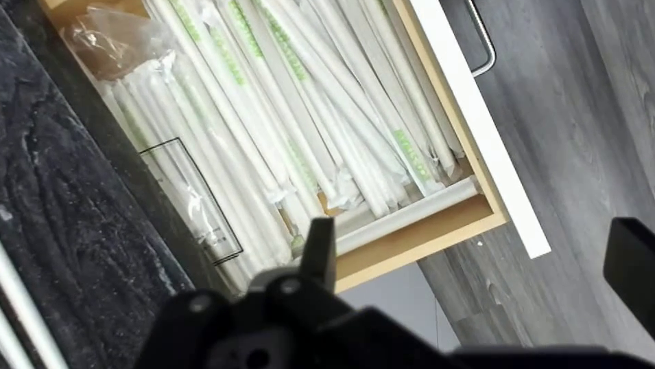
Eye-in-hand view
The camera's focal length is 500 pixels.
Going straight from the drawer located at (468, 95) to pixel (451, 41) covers 1.7 inches.
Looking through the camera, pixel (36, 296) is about 17.7 inches away.
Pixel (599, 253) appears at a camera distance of 50.1 inches.
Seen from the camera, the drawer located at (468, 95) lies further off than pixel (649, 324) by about 10.1 inches.
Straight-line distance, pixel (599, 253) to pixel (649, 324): 51.8 inches.
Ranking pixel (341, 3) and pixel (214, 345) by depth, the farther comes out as pixel (341, 3).
